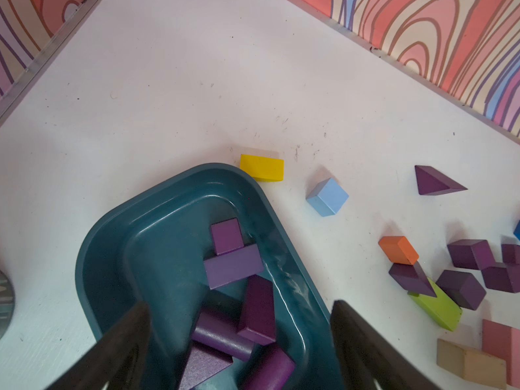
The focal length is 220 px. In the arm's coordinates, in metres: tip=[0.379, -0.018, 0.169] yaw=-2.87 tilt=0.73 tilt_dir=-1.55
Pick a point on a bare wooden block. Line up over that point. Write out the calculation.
Bare wooden block: at (472, 364)
Spot straight below the gripper: (211, 274)
Gap right in the image ≈ 0.293 m
Gap up in the image ≈ -0.096 m
Image right, in the arm's axes = (cos(yaw), sin(yaw)) = (cos(-2.87), sin(-2.87)) = (-0.963, -0.268)
Image up, in the arm's axes = (-sin(yaw), cos(yaw)) = (0.268, -0.963)
Move = gap right × image right + gap up × image up = 0.293 × (-0.963, -0.268) + (-0.096) × (0.268, -0.963) = (-0.308, 0.014) m
Target = tip + move = (0.379, -0.018) + (-0.308, 0.014) = (0.071, -0.004) m
Length of the move = √((-0.308)² + 0.014²) = 0.308 m
Already lined up (within 0.02 m)? 0.308 ≥ 0.02, so no
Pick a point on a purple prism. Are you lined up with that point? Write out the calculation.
Purple prism: at (257, 322)
Spot straight below the gripper: (211, 274)
Gap right in the image ≈ 0.040 m
Gap up in the image ≈ -0.037 m
Image right, in the arm's axes = (cos(yaw), sin(yaw)) = (cos(-2.87), sin(-2.87)) = (-0.963, -0.268)
Image up, in the arm's axes = (-sin(yaw), cos(yaw)) = (0.268, -0.963)
Move = gap right × image right + gap up × image up = 0.040 × (-0.963, -0.268) + (-0.037) × (0.268, -0.963) = (-0.048, 0.025) m
Target = tip + move = (0.379, -0.018) + (-0.048, 0.025) = (0.331, 0.007) m
Length of the move = √((-0.048)² + 0.025²) = 0.054 m
Lined up (within 0.02 m)? 0.054 ≥ 0.02, so no
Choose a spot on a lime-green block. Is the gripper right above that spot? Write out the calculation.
Lime-green block: at (441, 308)
Spot straight below the gripper: (211, 274)
Gap right in the image ≈ 0.280 m
Gap up in the image ≈ -0.045 m
Image right, in the arm's axes = (cos(yaw), sin(yaw)) = (cos(-2.87), sin(-2.87)) = (-0.963, -0.268)
Image up, in the arm's axes = (-sin(yaw), cos(yaw)) = (0.268, -0.963)
Move = gap right × image right + gap up × image up = 0.280 × (-0.963, -0.268) + (-0.045) × (0.268, -0.963) = (-0.282, -0.032) m
Target = tip + move = (0.379, -0.018) + (-0.282, -0.032) = (0.097, -0.050) m
Length of the move = √((-0.282)² + (-0.032)²) = 0.284 m
Lined up (within 0.02 m)? 0.284 ≥ 0.02, so no
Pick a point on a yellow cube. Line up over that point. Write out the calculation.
Yellow cube: at (264, 169)
Spot straight below the gripper: (211, 274)
Gap right in the image ≈ 0.059 m
Gap up in the image ≈ 0.110 m
Image right, in the arm's axes = (cos(yaw), sin(yaw)) = (cos(-2.87), sin(-2.87)) = (-0.963, -0.268)
Image up, in the arm's axes = (-sin(yaw), cos(yaw)) = (0.268, -0.963)
Move = gap right × image right + gap up × image up = 0.059 × (-0.963, -0.268) + 0.110 × (0.268, -0.963) = (-0.027, -0.122) m
Target = tip + move = (0.379, -0.018) + (-0.027, -0.122) = (0.352, -0.140) m
Length of the move = √((-0.027)² + (-0.122)²) = 0.125 m
Already lined up (within 0.02 m)? 0.125 ≥ 0.02, so no
